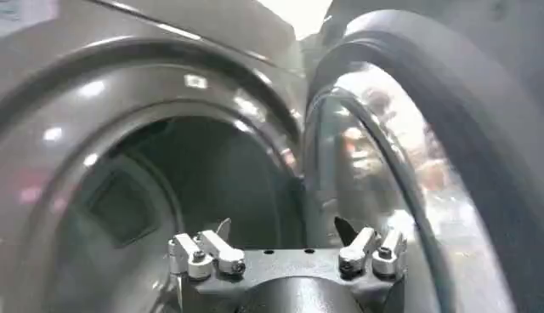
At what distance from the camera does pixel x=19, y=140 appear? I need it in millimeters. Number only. 241
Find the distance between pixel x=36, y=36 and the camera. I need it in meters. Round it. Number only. 0.25
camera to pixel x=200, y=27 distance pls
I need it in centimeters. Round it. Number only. 41
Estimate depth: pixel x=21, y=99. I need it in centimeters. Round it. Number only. 24
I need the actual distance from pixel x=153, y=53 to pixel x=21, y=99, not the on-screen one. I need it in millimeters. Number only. 151
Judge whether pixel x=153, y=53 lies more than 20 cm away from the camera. yes
